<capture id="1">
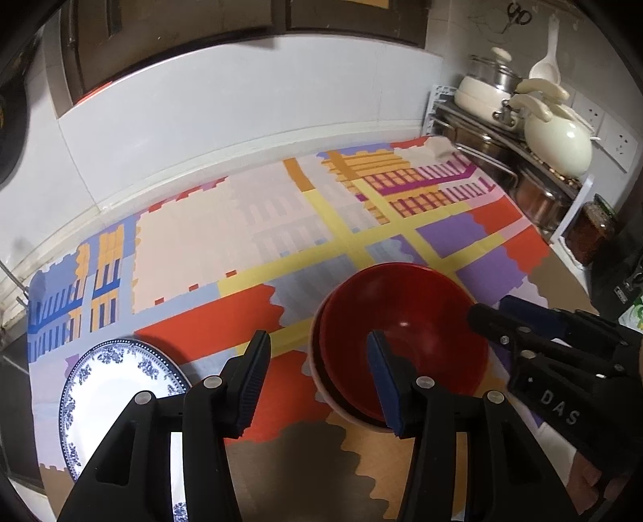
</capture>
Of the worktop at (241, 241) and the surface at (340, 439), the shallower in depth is the surface at (340, 439).
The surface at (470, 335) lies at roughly 15 centimetres from the camera.
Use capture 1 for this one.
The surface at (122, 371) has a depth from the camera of 17 centimetres.
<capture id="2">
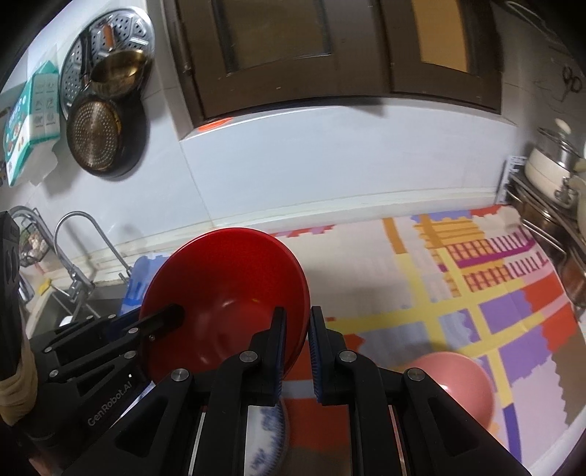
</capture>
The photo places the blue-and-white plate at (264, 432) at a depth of 19 centimetres.
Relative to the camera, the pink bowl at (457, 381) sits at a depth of 17 centimetres.
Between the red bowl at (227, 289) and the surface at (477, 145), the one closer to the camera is the red bowl at (227, 289).
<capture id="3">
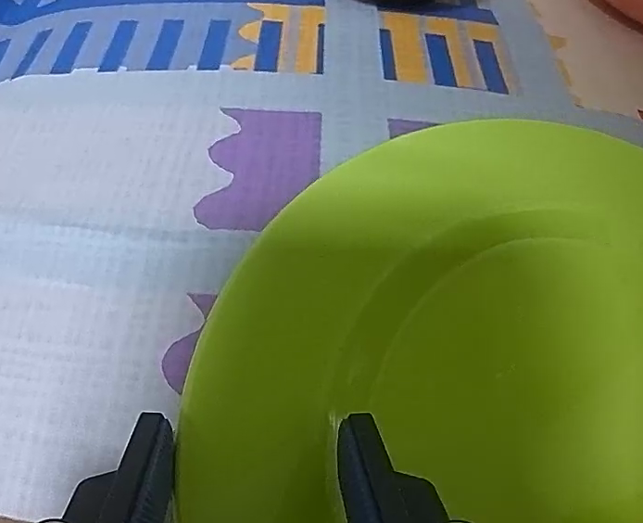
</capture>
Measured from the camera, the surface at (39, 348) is 14 centimetres away.
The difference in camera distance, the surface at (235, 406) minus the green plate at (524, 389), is -2 centimetres.
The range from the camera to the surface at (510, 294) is 16 centimetres.
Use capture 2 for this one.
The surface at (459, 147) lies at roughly 33 centimetres from the camera.
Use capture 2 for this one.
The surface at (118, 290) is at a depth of 44 centimetres.
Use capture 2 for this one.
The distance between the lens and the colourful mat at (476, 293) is 28 centimetres.
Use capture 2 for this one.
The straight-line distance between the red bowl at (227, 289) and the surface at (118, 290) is 50 centimetres.
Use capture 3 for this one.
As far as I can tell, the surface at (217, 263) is 16 centimetres from the camera.
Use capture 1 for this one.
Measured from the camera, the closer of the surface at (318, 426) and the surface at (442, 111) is the surface at (318, 426).
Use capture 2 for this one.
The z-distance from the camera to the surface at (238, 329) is 15 centimetres.
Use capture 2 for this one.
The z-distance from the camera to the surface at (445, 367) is 18 centimetres.
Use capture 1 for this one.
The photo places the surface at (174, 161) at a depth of 32 centimetres.
